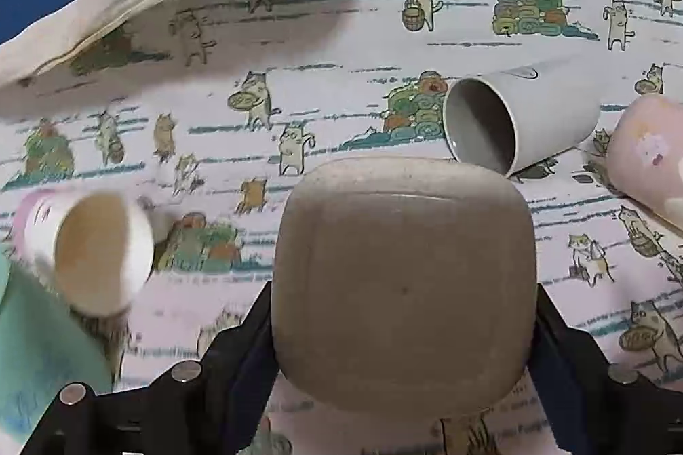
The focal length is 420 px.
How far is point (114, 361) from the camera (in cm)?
18.6
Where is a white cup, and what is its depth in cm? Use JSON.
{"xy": [483, 106], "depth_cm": 33.6}
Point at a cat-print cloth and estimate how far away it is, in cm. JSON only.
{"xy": [332, 51], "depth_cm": 33.4}
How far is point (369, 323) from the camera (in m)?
0.090
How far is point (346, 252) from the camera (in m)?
0.093
